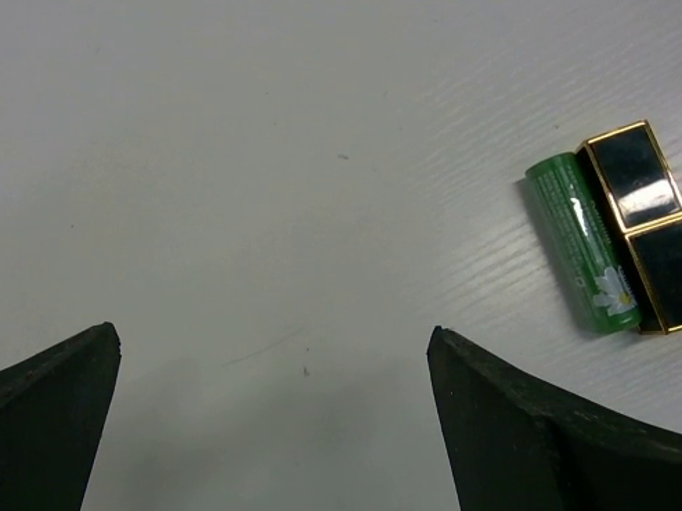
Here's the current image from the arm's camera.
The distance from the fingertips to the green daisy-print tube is 4.9 in.
